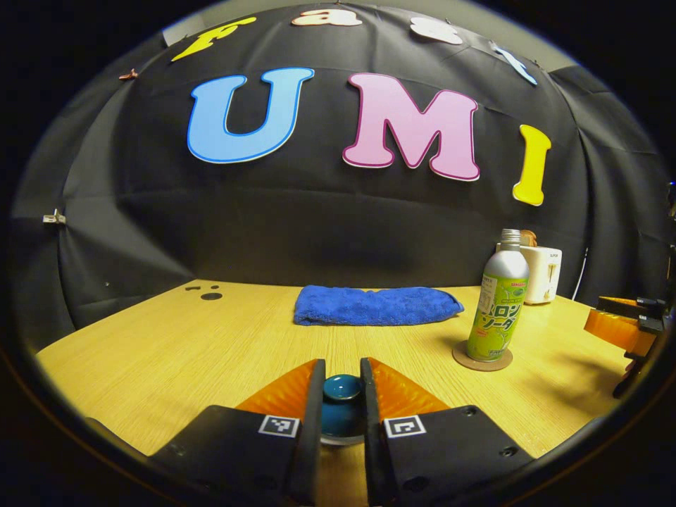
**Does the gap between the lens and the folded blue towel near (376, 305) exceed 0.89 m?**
no

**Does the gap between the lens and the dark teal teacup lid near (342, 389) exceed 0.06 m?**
yes

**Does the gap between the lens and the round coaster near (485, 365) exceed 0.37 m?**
no

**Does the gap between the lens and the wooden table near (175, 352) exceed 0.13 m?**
yes

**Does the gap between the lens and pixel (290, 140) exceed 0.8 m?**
no

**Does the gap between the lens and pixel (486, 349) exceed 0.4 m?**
no

